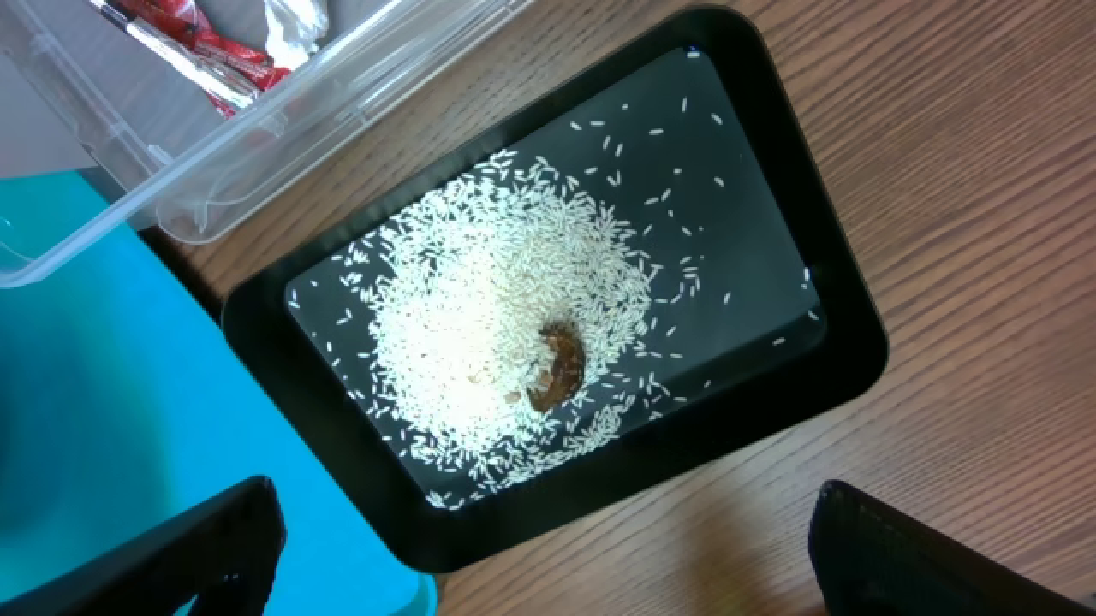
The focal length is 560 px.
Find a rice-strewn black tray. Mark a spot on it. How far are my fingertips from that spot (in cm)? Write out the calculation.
Where the fingertips would meet: pixel (542, 509), depth ≈ 9.5 cm
Rice-strewn black tray: pixel (774, 349), depth ≈ 29.3 cm
Forward = object depth - fingertip depth = 29.3 - 9.5 = 19.8 cm
Right of the fingertips ≈ 12.3 cm
Down from the fingertips ≈ -1.2 cm
Distance = √(forward² + right² + down²) = √(19.8² + 12.3² + (-1.2)²) = 23.3 cm
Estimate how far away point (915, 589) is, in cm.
6.9
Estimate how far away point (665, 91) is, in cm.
25.4
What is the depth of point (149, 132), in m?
0.27
